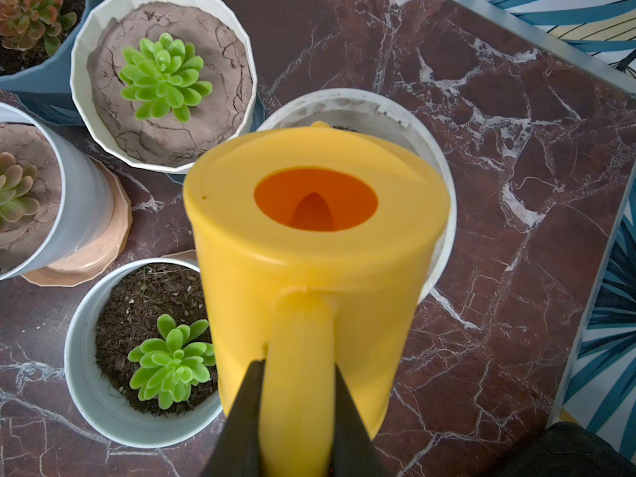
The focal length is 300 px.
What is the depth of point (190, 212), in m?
0.090
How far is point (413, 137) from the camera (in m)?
0.227
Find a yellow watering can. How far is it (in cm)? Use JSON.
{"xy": [324, 256], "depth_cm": 7.5}
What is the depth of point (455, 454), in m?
0.367
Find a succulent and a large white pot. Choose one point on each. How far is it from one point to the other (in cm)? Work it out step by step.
Succulent: pixel (160, 73), depth ≈ 22.3 cm
Large white pot: pixel (357, 110), depth ≈ 23.0 cm
Gap in the image plane ≈ 14.9 cm
Depth gap = 23.0 − 22.3 = 0.7 cm
Total distance = √(gap in the image plane² + depth gap²) = √(14.9² + 0.7²) = 14.9 cm
